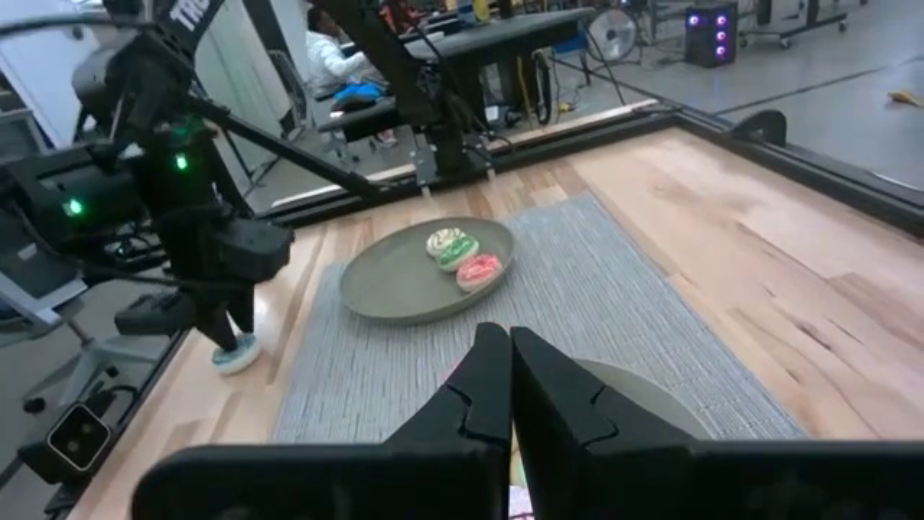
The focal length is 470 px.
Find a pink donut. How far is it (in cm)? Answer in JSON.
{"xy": [477, 273], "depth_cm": 46.3}
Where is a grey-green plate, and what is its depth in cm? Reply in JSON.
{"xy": [399, 291], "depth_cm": 50.5}
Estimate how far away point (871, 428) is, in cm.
26.8
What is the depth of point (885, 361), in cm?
30.3
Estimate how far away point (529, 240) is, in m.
0.55
